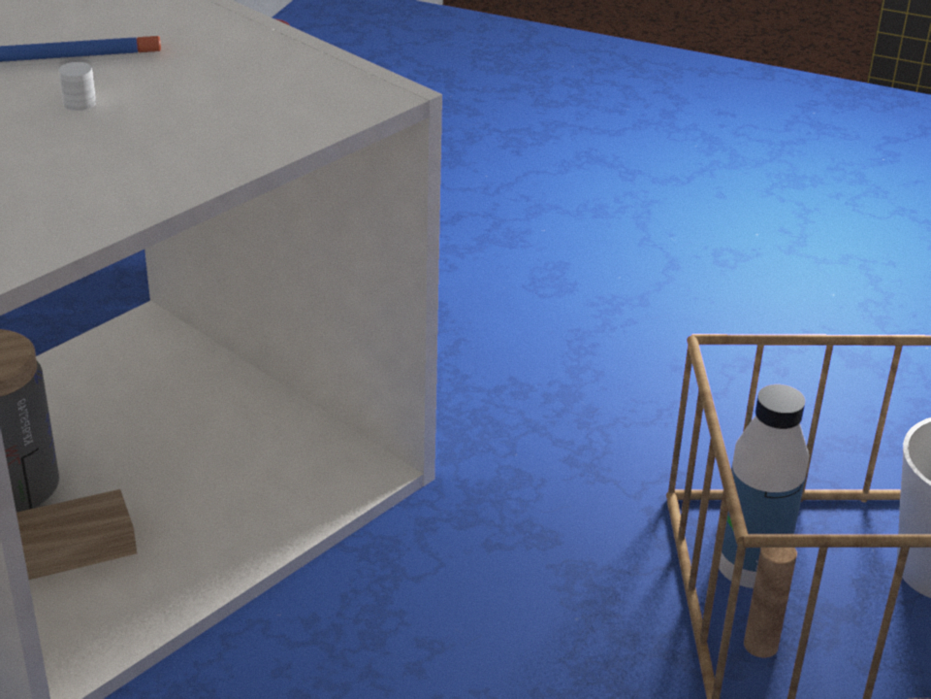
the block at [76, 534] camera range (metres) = 1.035
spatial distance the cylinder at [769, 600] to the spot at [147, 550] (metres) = 0.411
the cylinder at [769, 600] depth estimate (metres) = 0.979
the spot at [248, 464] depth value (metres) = 1.134
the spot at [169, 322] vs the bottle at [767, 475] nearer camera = bottle at [767, 475]
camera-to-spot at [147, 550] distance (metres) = 1.058
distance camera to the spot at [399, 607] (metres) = 1.037
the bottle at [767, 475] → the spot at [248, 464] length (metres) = 0.372
